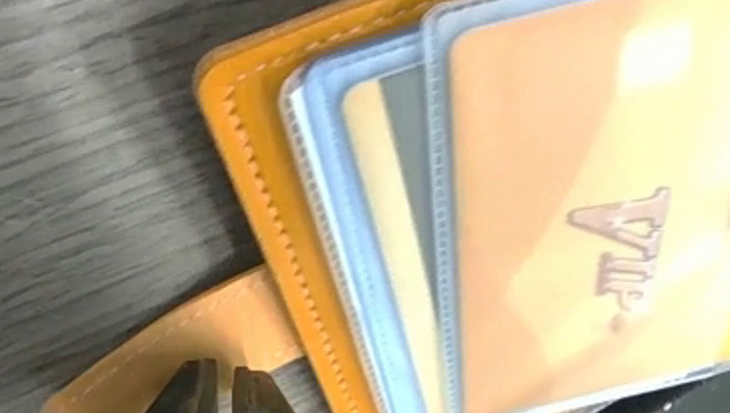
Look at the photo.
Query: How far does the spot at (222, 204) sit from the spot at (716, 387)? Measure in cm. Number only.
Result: 16.6
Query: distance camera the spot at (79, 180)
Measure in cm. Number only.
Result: 12.7
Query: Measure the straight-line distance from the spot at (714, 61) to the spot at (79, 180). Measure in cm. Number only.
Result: 8.9
